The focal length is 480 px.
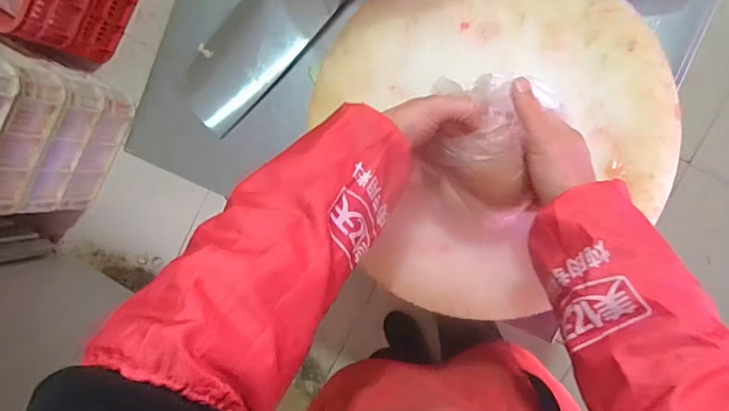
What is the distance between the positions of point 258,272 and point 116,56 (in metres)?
1.517

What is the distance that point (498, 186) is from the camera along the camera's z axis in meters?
0.447

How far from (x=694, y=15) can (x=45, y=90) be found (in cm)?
137.2

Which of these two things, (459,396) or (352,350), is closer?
(459,396)

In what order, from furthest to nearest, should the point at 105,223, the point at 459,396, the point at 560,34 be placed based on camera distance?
the point at 105,223, the point at 459,396, the point at 560,34

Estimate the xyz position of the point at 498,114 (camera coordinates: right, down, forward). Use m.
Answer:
(0.124, -0.083, 0.430)

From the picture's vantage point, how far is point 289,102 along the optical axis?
0.623 meters

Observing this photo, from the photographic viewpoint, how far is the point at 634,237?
346 mm

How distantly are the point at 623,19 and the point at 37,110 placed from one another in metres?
1.320

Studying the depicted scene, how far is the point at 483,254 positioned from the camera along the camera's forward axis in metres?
0.530

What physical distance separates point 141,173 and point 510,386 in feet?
4.578

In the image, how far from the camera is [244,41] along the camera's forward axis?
0.611 m

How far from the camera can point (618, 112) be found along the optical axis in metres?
0.504

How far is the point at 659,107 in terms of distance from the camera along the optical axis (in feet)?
1.606

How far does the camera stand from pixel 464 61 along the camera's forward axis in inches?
20.90

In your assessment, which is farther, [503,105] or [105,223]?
[105,223]

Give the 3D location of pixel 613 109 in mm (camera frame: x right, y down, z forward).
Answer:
(274, -106, 506)

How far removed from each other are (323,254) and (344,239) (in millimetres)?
34

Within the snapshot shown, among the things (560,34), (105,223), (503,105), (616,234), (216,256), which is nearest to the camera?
(216,256)

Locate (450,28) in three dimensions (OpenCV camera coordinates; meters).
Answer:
(0.098, -0.199, 0.531)

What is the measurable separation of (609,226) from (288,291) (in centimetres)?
24.4

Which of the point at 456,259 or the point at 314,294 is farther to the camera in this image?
the point at 456,259

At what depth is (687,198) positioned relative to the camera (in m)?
1.250
